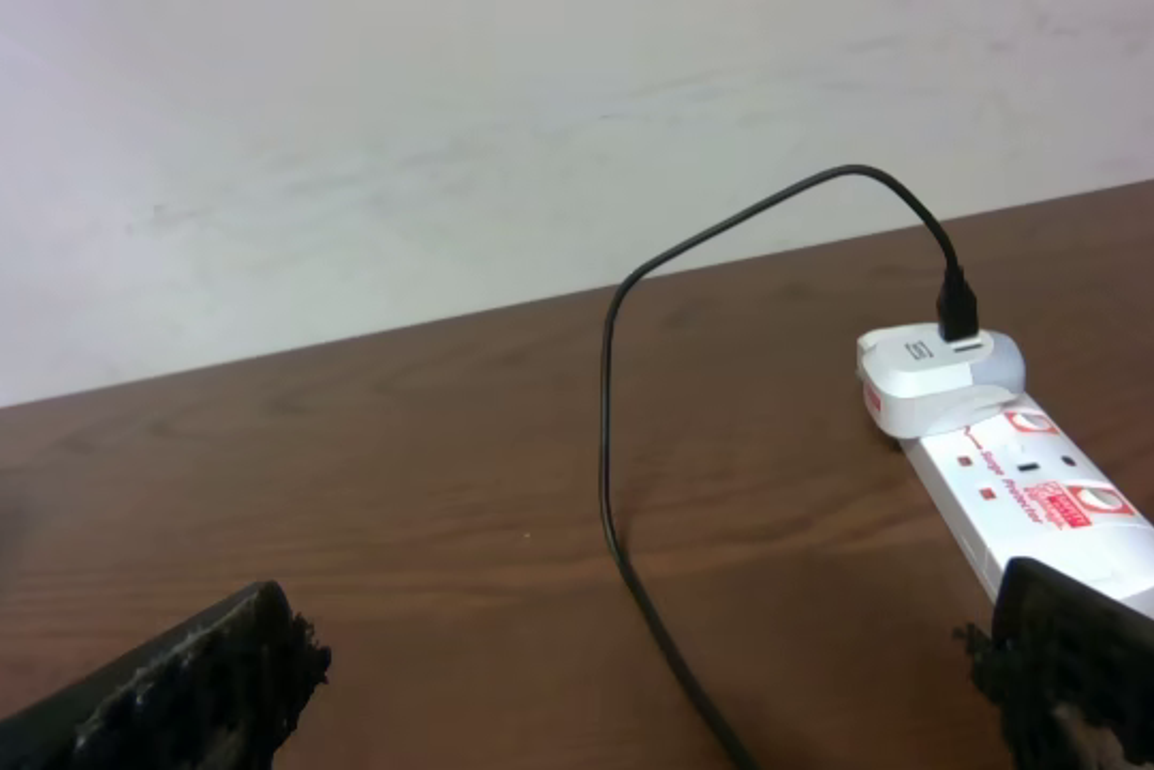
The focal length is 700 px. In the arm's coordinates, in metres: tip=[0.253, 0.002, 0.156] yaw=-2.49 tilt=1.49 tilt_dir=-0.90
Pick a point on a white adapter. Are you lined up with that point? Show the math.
White adapter: at (939, 383)
Where the gripper would land if lowered vertically: below the picture
Offset right in the picture ~ 0.122 m
Offset up in the picture ~ 0.210 m
Picture right, in the arm's axes = (cos(yaw), sin(yaw)) = (cos(-2.49), sin(-2.49)) = (-0.795, -0.606)
Picture up, in the arm's axes = (-sin(yaw), cos(yaw)) = (0.606, -0.795)
Move = offset right * picture right + offset up * picture up = 0.122 * (-0.795, -0.606) + 0.210 * (0.606, -0.795) = (0.030, -0.241) m
Target = tip + move = (0.253, 0.002) + (0.030, -0.241) = (0.283, -0.239) m
Length of the move = sqrt(0.030**2 + (-0.241)**2) = 0.243 m
Lined up (within 0.02 m)? 0.243 >= 0.02, so no
